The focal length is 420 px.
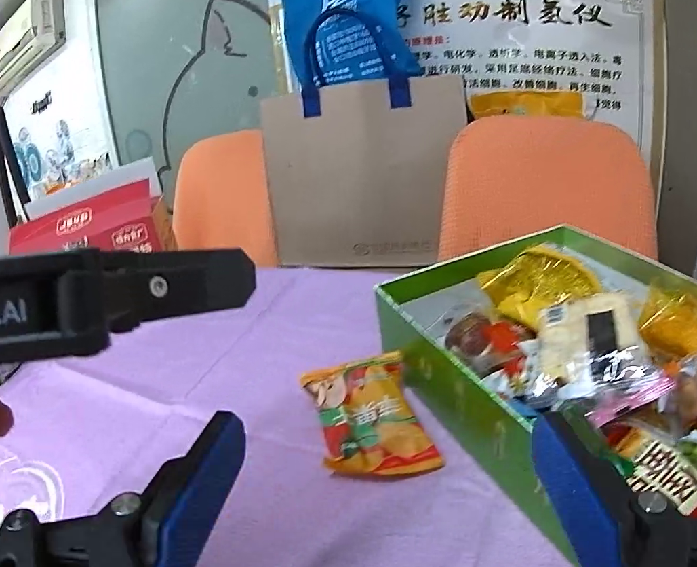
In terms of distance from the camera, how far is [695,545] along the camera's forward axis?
1.66 inches

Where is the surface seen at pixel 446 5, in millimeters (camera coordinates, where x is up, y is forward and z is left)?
(647, 790, -209)

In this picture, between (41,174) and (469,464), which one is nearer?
(469,464)

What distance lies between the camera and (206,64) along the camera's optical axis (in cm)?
113.0

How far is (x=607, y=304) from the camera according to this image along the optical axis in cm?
21.0

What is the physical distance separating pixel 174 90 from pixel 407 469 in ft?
4.576

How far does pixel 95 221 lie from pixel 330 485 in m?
0.434

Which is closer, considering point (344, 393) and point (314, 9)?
point (344, 393)

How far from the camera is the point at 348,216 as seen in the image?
2.757 ft

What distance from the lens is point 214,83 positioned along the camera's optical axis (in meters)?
1.152

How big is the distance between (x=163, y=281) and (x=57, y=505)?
27.1cm

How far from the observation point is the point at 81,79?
53.27 inches

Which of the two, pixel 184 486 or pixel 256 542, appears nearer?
pixel 184 486

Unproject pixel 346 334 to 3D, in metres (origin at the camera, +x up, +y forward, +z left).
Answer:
(-0.046, 0.375, 0.002)

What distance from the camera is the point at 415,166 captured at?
2.499 ft

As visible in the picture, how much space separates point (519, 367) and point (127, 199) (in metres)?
0.482

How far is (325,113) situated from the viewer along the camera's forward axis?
0.773m

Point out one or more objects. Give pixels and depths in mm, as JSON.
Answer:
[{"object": "green box", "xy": [472, 405], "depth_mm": 208}]
